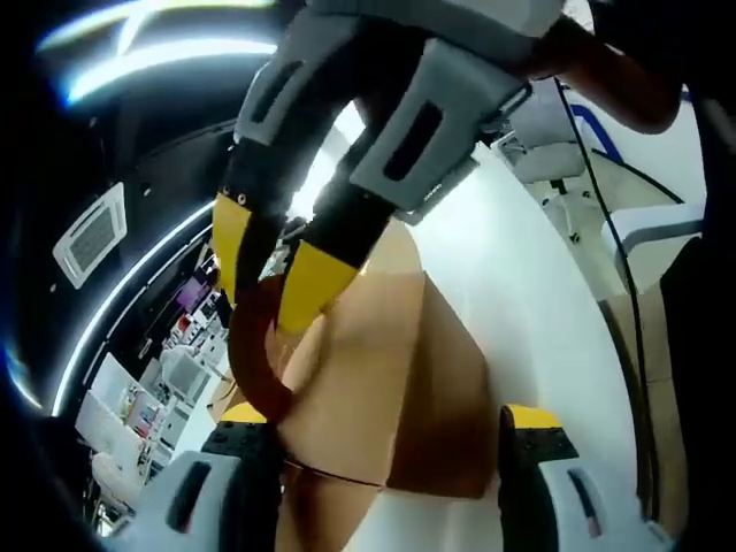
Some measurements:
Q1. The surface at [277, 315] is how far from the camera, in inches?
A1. 3.6 inches

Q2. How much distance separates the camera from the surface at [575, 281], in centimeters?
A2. 14.1 centimeters

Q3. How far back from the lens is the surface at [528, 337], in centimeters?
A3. 14.3 centimeters

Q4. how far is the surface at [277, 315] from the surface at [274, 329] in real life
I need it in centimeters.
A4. 0.6 centimeters

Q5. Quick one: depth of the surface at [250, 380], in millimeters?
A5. 77 millimeters

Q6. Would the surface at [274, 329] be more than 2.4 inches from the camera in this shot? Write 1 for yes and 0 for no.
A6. 1

